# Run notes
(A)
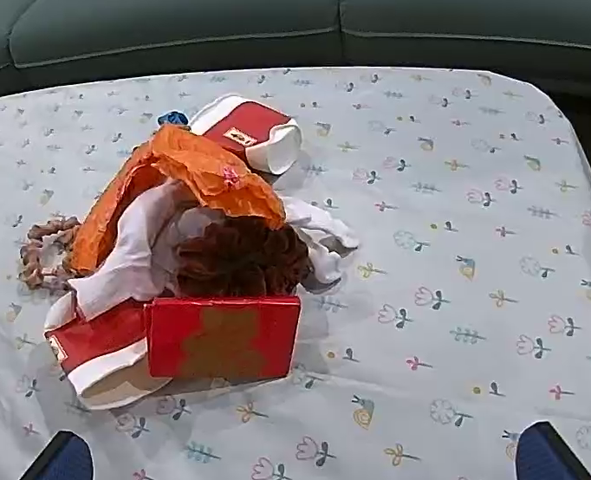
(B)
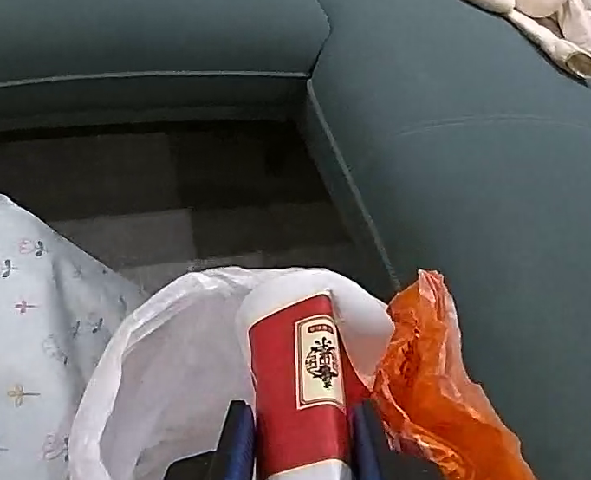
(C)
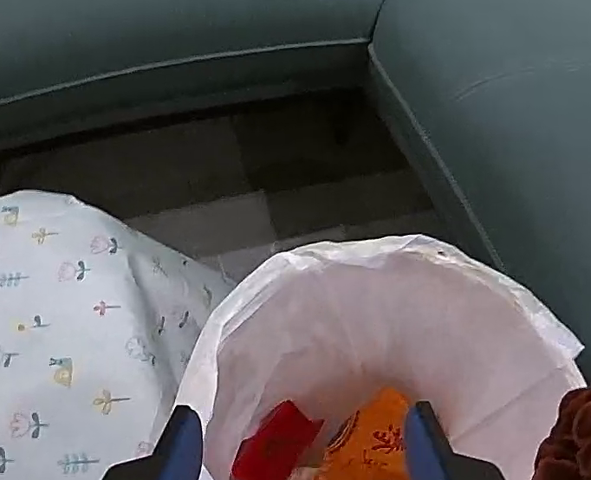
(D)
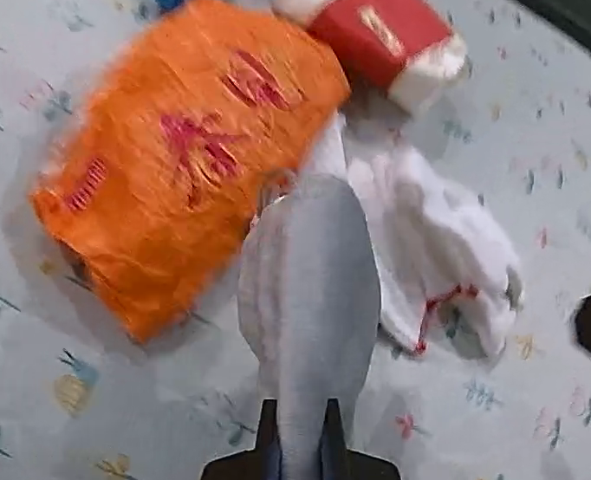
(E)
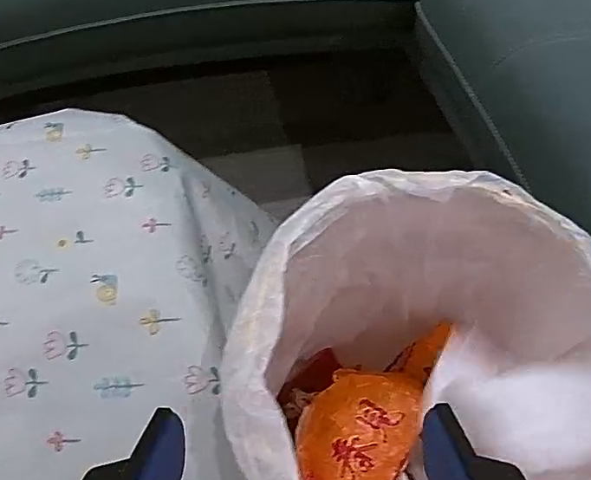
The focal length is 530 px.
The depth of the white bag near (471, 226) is 35 cm.
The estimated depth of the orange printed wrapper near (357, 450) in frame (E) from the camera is 36 cm.
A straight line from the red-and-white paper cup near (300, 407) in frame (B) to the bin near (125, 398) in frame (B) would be 20 cm long.
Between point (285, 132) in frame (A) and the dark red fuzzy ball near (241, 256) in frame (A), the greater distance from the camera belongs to point (285, 132) in frame (A).
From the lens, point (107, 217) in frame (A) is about 37 cm away.
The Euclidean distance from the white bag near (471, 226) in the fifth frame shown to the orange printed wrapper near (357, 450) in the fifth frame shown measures 18 cm.
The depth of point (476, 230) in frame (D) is 22 cm.
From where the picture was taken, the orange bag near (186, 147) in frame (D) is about 18 cm away.
